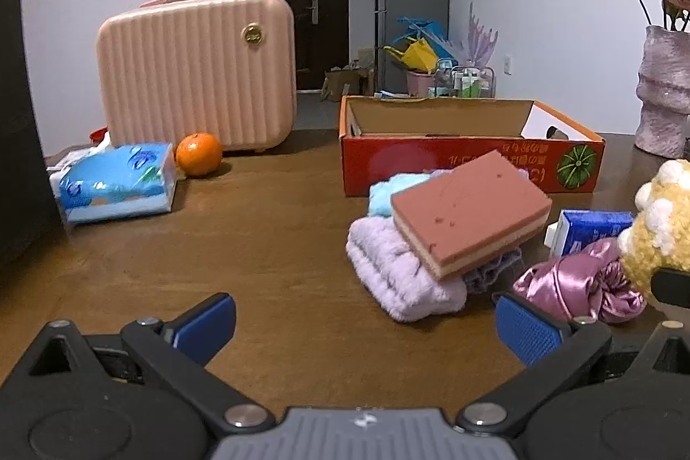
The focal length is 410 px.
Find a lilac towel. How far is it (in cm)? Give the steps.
Position in the image: (383, 258)
Edge pixels: (377, 300), (416, 255)
Size in pixels = √((416 - 377)² + (300 - 255)²) = 60 px
True size ≈ 4.2 cm
Depth = focal length · true size / size in pixels = 410 · 4.2 / 60 = 28.7 cm
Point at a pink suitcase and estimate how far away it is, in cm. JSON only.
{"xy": [212, 66], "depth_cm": 52.4}
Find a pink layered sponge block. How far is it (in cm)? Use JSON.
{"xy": [473, 213], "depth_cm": 27.4}
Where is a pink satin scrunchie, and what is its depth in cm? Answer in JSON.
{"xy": [586, 283], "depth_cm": 22.8}
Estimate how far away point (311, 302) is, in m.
0.300
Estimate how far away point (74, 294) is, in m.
0.288
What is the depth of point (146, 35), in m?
0.490
